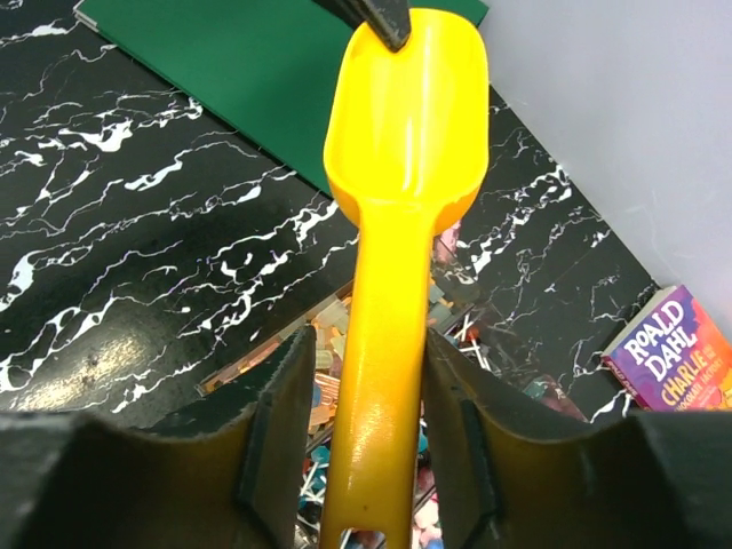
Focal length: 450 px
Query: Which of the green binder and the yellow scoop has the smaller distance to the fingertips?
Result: yellow scoop
